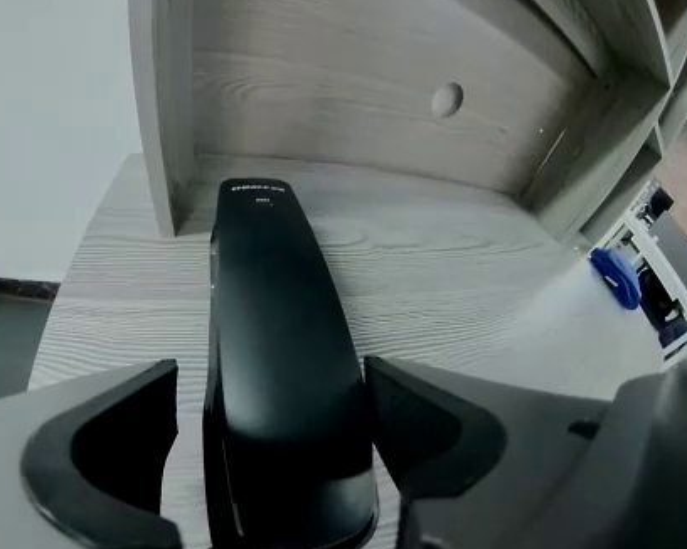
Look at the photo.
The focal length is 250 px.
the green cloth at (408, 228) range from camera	Not found
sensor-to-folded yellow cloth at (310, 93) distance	Not in view
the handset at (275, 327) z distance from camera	0.105 m
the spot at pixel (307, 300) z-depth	0.117 m
